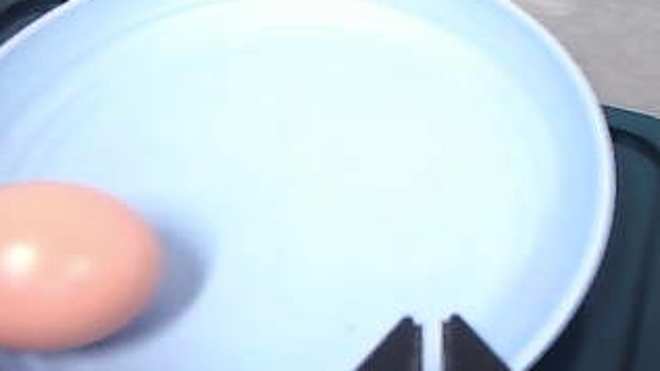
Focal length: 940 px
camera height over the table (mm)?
About 234 mm
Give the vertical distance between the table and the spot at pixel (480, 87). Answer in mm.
About 17 mm
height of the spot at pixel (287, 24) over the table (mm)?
About 16 mm
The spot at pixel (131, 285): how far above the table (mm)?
About 30 mm
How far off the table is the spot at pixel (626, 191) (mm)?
About 0 mm
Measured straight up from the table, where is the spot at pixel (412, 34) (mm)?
About 19 mm
